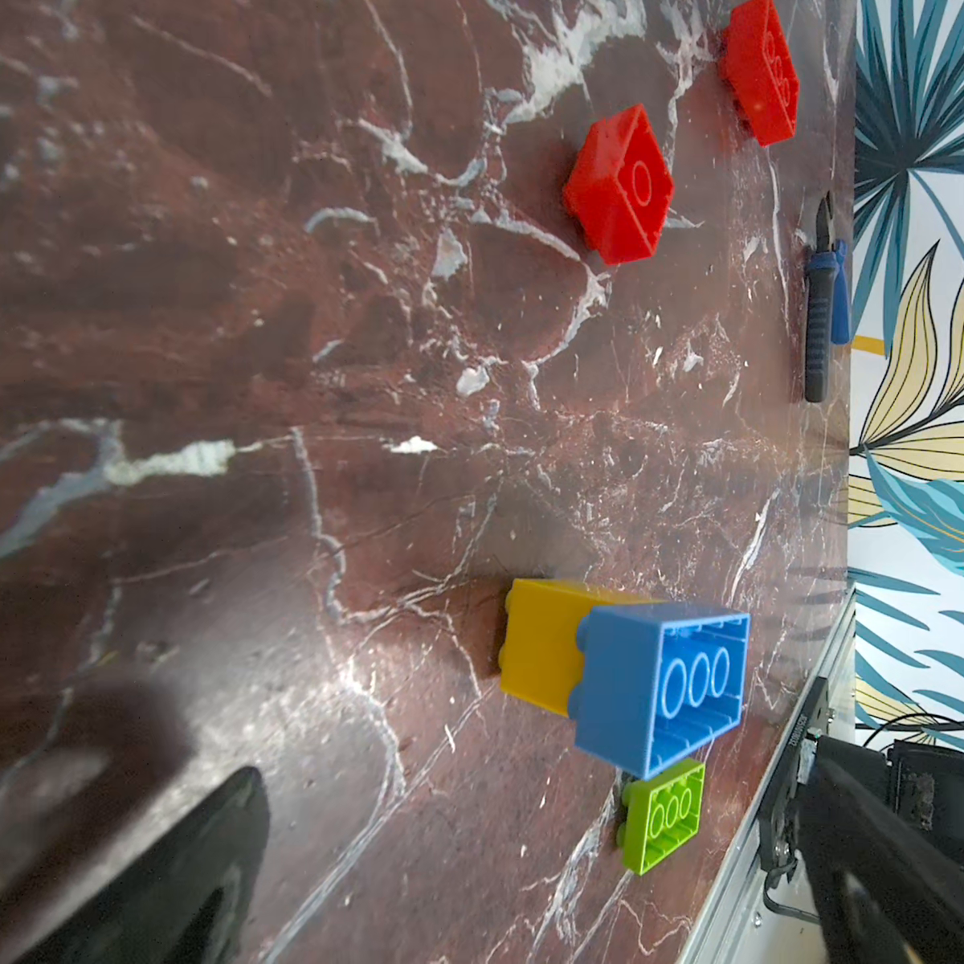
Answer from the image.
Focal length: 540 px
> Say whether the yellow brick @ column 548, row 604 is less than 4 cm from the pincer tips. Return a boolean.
false
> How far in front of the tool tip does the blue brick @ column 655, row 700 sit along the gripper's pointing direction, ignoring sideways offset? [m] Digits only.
0.024
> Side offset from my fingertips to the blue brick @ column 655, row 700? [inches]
right 1.1
